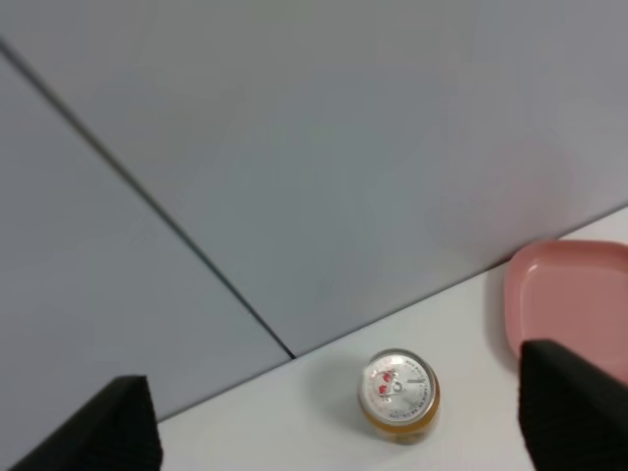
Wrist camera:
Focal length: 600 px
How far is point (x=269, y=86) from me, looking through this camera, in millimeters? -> 304 mm
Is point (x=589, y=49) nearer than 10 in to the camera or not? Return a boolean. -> false
